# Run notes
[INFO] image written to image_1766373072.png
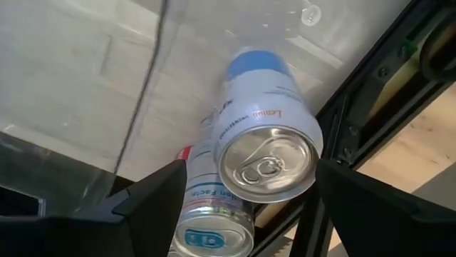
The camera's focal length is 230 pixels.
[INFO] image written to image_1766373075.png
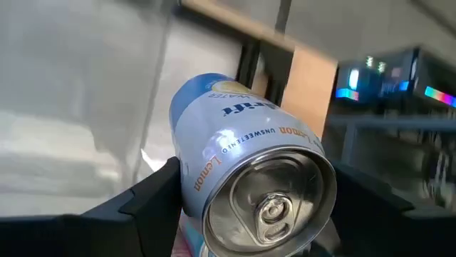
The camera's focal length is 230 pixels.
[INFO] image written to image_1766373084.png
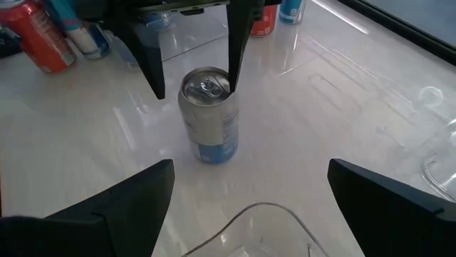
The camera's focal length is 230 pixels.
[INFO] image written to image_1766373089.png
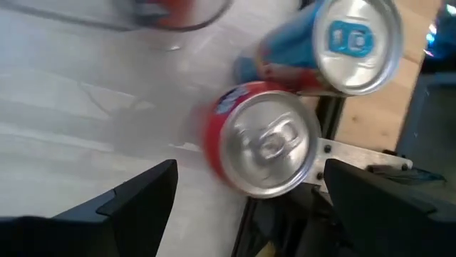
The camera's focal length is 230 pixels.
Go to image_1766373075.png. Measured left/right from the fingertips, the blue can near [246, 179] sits 0.2 in to the left.
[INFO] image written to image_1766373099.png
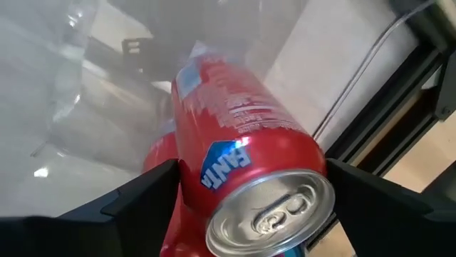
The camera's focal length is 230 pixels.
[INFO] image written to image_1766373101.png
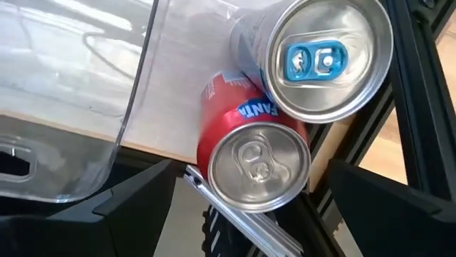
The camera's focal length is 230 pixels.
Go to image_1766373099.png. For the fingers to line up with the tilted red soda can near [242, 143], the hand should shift 0.3 in to the left.
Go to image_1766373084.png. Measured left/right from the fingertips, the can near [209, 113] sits 1.3 in to the left.
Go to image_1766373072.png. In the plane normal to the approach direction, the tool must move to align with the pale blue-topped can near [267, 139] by 0.3 in to the right and 0.4 in up.
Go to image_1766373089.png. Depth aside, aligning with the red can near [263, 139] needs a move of 0.3 in to the right and 0.2 in up.
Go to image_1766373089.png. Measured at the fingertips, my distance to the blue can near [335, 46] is 2.9 in.
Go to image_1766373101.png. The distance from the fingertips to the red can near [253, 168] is 0.6 in.
